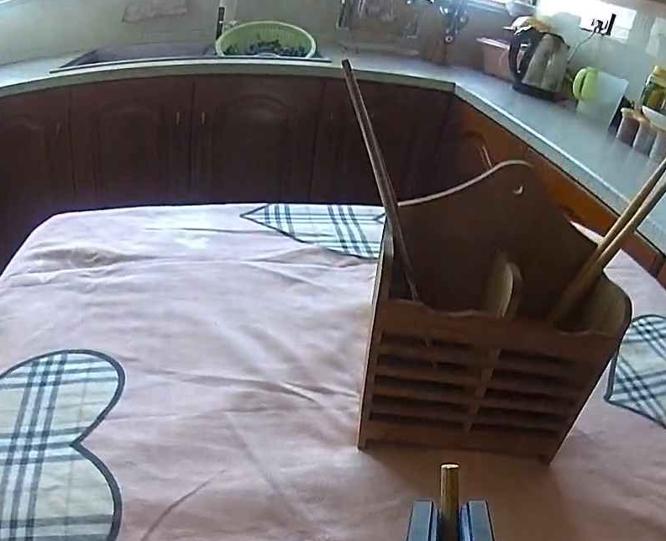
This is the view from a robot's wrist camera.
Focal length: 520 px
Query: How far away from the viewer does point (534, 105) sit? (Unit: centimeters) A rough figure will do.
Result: Close to 137 cm.
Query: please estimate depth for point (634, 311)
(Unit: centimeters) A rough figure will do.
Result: Roughly 53 cm from the viewpoint.
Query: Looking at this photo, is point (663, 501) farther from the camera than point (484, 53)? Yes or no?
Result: no
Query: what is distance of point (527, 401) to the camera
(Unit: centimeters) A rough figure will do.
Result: It's about 31 cm away.
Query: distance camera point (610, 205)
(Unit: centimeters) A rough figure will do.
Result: It's about 78 cm away.
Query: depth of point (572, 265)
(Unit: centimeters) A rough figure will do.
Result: Depth: 32 cm.
